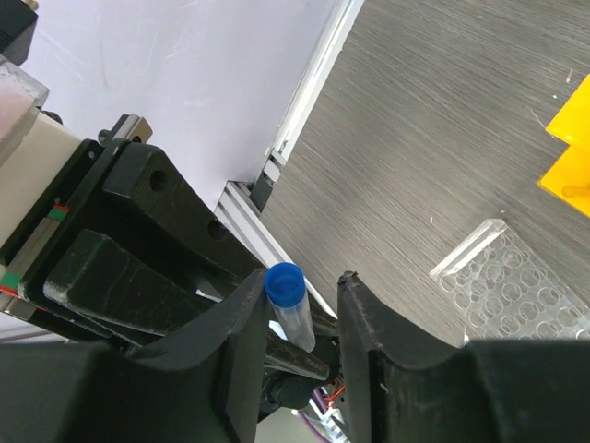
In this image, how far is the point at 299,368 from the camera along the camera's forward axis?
0.565 ft

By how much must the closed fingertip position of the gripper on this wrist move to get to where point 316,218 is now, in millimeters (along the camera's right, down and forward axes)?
(26, -24, 365)

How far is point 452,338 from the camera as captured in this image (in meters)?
0.38

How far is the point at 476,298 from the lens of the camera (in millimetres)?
363

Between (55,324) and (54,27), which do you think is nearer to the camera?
(55,324)

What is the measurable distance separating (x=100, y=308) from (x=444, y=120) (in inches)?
14.10

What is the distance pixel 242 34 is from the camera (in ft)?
1.61

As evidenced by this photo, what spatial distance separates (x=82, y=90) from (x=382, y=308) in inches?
18.17

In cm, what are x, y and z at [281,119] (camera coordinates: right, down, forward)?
(-1.9, -15.2, 59.8)

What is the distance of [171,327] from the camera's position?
14.3 cm

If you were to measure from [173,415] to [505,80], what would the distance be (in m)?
0.39

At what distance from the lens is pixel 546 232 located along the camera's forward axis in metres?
0.32

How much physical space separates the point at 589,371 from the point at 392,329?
0.05 metres

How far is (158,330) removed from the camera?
13.9 cm

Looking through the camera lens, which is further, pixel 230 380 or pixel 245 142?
pixel 245 142

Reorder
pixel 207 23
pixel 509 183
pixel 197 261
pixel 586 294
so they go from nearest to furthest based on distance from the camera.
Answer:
1. pixel 197 261
2. pixel 586 294
3. pixel 509 183
4. pixel 207 23

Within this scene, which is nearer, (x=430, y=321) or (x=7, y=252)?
(x=7, y=252)

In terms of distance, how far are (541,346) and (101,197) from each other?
0.440ft

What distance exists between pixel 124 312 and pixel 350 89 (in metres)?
0.41

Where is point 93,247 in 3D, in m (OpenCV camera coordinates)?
(-0.060, 0.008, 0.120)

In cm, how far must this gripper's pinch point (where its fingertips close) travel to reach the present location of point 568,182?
26.2

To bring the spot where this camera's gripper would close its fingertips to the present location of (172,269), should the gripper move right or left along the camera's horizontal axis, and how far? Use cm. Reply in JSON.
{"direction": "left", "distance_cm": 5.3}

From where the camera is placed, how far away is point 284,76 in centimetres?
55.4

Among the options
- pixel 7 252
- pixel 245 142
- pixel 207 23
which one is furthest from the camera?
pixel 245 142

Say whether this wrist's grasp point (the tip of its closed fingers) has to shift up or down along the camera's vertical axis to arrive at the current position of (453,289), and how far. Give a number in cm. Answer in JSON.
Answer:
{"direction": "down", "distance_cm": 4.6}

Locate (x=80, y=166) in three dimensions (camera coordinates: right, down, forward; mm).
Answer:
(-73, -19, 137)

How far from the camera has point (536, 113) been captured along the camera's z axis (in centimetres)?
32.7
